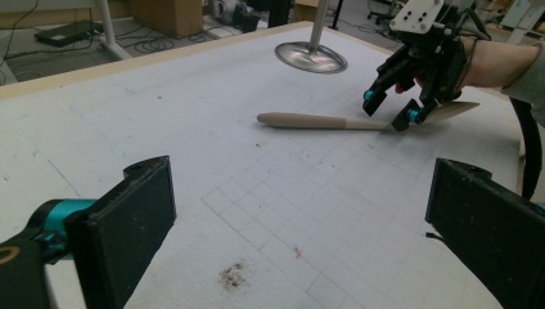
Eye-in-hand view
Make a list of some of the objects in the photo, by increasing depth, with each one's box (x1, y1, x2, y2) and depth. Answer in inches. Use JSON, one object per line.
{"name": "round metal stand base", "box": [275, 41, 347, 73], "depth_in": 21.2}
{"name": "black laptop", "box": [35, 21, 103, 48], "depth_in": 68.3}

